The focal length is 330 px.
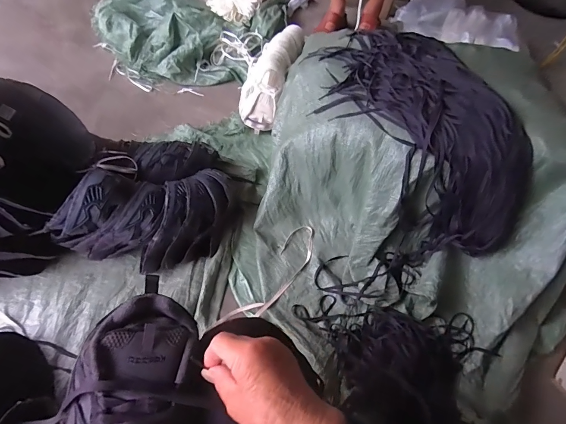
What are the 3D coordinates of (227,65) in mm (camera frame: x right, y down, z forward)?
(-213, -563, 1260)

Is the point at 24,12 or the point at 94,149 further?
the point at 24,12

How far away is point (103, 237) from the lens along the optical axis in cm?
72.4

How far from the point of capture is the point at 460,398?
29.04 inches

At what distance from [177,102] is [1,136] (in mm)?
601

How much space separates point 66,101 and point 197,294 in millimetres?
878

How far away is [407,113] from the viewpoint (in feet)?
2.327

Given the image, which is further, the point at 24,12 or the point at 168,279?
the point at 24,12

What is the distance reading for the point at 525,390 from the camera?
2.641ft

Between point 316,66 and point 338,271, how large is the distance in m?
0.538

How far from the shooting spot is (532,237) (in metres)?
0.784

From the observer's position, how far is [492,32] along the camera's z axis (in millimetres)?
1305

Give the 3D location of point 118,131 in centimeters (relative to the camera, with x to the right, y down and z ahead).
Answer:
(-55.0, -27.0, 109.8)

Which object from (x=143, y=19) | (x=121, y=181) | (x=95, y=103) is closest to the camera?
(x=121, y=181)

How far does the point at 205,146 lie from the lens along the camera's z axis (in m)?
0.928

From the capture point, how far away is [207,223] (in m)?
0.795

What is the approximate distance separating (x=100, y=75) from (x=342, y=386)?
4.301ft

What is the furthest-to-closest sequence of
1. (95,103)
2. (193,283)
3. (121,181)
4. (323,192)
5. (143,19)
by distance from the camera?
(143,19)
(95,103)
(323,192)
(193,283)
(121,181)

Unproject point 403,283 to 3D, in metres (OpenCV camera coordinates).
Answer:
(0.311, 0.184, 0.849)

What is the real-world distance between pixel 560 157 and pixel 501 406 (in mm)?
541

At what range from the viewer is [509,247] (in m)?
0.816

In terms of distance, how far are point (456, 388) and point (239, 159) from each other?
831mm

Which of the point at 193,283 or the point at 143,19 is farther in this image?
the point at 143,19
